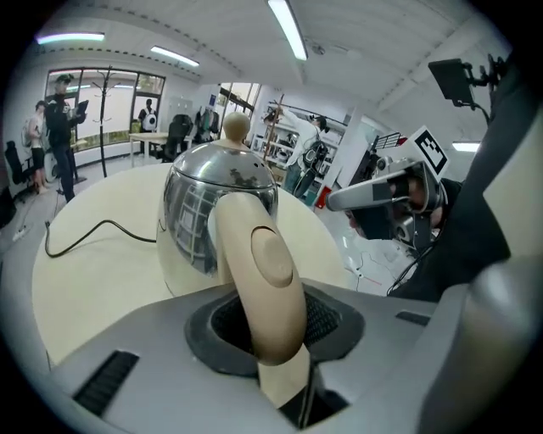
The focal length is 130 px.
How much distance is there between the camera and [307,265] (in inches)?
12.22

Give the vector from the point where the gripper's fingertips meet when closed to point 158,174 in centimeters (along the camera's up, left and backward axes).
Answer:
(25.8, 55.7, -36.6)

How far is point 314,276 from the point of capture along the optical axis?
0.934ft

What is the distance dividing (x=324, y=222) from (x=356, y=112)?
9.332 feet

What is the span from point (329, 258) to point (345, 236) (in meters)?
2.219

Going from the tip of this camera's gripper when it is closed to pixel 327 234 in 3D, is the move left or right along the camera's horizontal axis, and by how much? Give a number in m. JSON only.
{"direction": "right", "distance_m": 0.201}

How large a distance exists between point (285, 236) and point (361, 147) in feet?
20.108

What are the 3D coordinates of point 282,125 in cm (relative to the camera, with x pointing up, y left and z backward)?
(227.6, -21.5, -280.7)

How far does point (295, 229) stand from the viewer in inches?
17.37

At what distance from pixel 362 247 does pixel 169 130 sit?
12.764 feet

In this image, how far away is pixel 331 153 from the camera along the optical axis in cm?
271.8

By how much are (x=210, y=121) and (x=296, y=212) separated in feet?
19.439

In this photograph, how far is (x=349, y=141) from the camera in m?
2.681

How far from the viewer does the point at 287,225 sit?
17.39 inches

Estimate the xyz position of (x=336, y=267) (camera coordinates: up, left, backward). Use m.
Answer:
(-0.145, -0.180, -0.333)

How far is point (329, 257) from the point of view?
14.34 inches

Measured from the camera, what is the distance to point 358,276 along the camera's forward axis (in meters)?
1.406

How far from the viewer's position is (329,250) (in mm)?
393

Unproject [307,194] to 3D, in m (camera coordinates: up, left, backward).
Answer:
(0.530, -0.801, -2.940)

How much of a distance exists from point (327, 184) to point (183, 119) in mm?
3509
